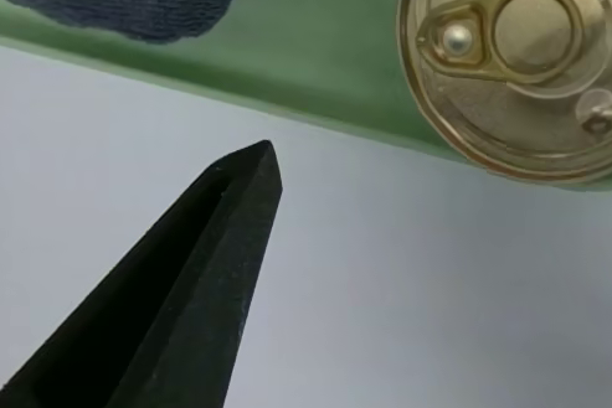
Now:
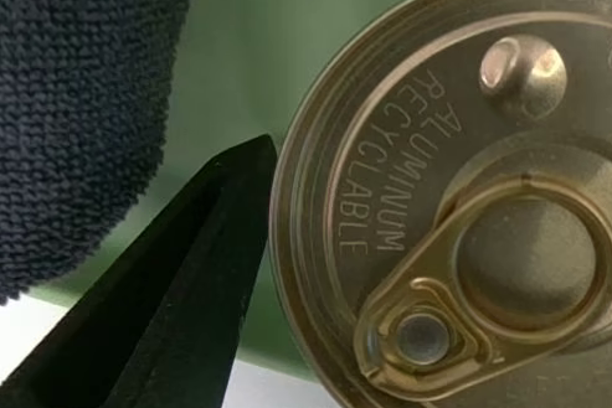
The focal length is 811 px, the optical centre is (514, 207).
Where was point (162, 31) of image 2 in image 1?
out of view
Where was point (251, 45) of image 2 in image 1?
out of view
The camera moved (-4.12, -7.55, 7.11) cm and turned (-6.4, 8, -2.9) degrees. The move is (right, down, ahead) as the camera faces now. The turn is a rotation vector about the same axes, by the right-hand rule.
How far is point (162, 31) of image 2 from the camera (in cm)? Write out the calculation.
Match in image 1: out of view, so can't triangulate
Depth ≈ 10.2 cm
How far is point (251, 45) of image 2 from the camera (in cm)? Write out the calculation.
Match in image 1: out of view, so can't triangulate
Depth ≈ 13.1 cm
